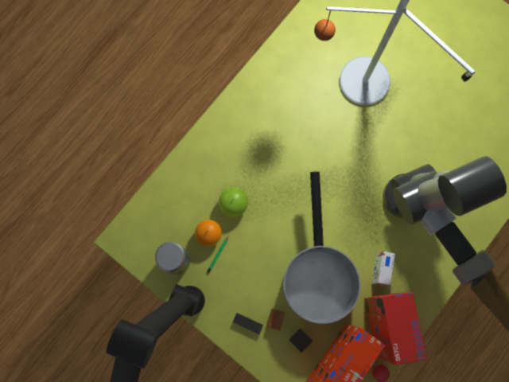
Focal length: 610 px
The distance from the camera to the box seen at 396,327 is 123 centimetres.
Looking through the camera, the pot seen at 320,274 is about 144 centimetres away.
The ball seen at 324,29 lies at roughly 121 centimetres from the camera.
Along the camera's viewing axis, the spot at 352,92 is 152 centimetres out.
